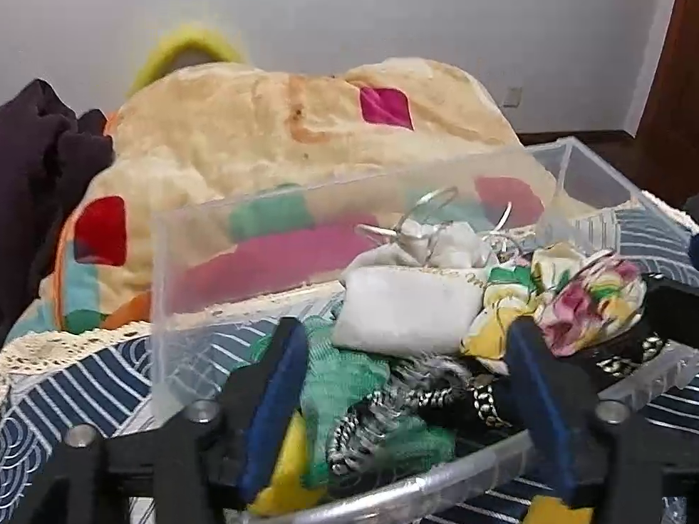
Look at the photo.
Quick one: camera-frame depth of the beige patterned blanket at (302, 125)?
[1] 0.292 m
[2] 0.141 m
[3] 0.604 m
[3] 0.604 m
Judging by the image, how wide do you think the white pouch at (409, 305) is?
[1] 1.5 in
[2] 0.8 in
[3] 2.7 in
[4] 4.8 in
[1] 1.5 in
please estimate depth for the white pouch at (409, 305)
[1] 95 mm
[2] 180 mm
[2] 180 mm
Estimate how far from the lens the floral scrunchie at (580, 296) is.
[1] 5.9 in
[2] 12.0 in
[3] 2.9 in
[1] 5.9 in
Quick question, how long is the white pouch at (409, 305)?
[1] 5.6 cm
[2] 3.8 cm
[1] 5.6 cm
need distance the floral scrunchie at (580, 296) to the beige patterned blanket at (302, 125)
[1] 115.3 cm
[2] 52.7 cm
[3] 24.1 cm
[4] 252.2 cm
[2] 52.7 cm
